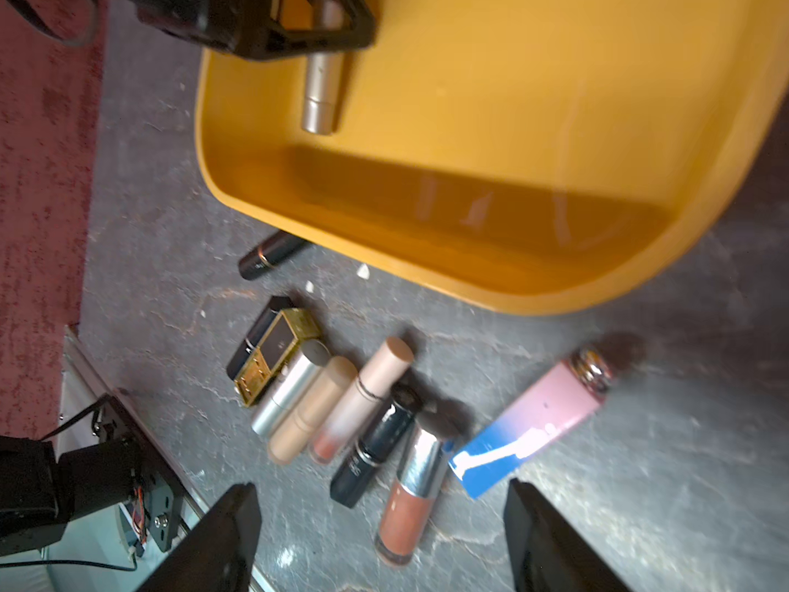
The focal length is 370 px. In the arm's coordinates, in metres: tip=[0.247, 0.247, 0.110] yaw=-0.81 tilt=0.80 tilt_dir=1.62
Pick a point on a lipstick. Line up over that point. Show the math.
Lipstick: pixel (321, 87)
Spot straight below the gripper: (497, 426)
Gap right in the picture ≈ -0.100 m
Gap up in the picture ≈ 0.167 m
Picture right, in the arm's axes = (cos(yaw), sin(yaw)) = (cos(-0.81), sin(-0.81)) = (0.689, -0.724)
Picture up, in the arm's axes = (-sin(yaw), cos(yaw)) = (0.724, 0.689)
Move = gap right × picture right + gap up × picture up = -0.100 × (0.689, -0.724) + 0.167 × (0.724, 0.689) = (0.052, 0.187) m
Goal = tip + move = (0.247, 0.247) + (0.052, 0.187) = (0.299, 0.434) m
Length of the move = √(0.052² + 0.187²) = 0.194 m
Lined up before moving (within 0.02 m)? 0.194 ≥ 0.02, so no
